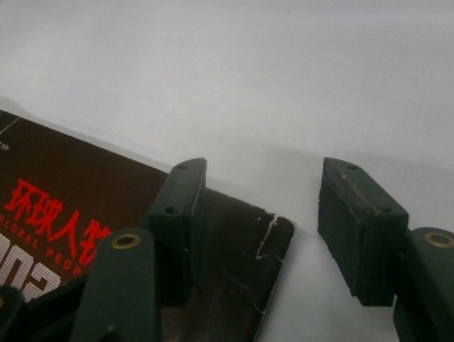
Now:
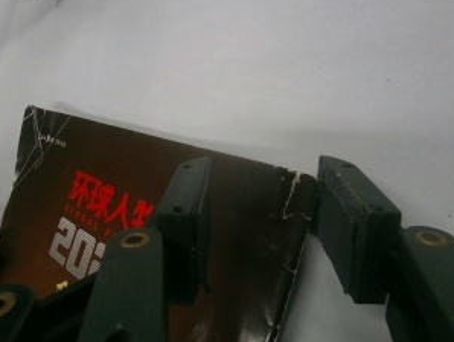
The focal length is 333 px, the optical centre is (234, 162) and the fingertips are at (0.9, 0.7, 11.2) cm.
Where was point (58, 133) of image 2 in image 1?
[0, 134]
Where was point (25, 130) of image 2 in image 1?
out of view
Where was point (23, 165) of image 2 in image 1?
out of view
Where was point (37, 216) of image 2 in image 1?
out of view
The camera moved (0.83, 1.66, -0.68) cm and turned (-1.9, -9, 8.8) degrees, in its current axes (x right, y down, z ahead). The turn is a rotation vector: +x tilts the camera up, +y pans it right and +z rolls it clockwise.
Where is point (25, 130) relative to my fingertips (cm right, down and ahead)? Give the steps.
Same point in image 1: out of view, so can't triangulate
Depth ≈ 23.5 cm
Right of the camera ≈ -14.9 cm
Down from the camera ≈ -2.3 cm
From the fingertips = (right, down, depth) - fingertips = (-14.9, -2.3, 23.5) - (0.9, 0.7, 11.2) = (-15.8, -3.0, 12.3) cm
Is that point where the fingertips would close? no
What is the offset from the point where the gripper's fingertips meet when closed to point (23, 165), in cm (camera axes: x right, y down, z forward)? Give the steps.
Same point in image 1: out of view, so can't triangulate
Depth ≈ 22.5 cm
Right of the camera = (x - centre x) × depth / focal length = (23 - 234) × 22.5 / 333 = -14.3 cm
Down from the camera = (y - centre y) × depth / focal length = (165 - 162) × 22.5 / 333 = 0.2 cm
From the fingertips = (right, down, depth) - fingertips = (-14.3, 0.2, 22.5) - (0.9, 0.7, 11.2) = (-15.2, -0.5, 11.3) cm
Is that point where the fingertips would close? no
